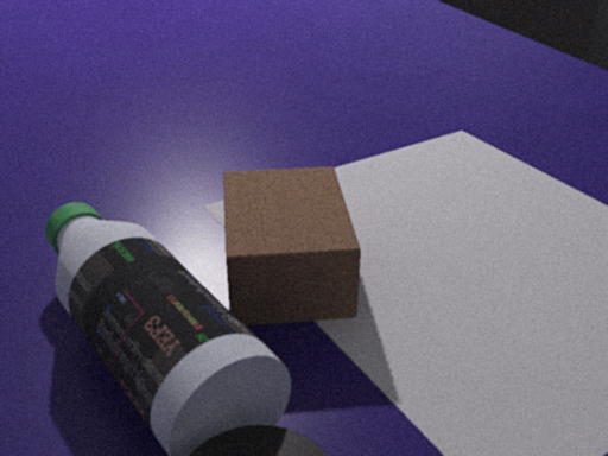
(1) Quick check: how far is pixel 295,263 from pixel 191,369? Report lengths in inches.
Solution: 4
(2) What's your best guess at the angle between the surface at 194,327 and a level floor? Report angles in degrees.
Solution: 1
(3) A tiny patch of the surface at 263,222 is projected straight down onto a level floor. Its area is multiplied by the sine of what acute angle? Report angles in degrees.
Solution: 90
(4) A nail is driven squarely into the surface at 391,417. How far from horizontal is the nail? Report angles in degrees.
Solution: 90
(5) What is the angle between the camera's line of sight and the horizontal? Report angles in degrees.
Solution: 33
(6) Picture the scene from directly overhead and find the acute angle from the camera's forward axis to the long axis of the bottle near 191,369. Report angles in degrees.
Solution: 37
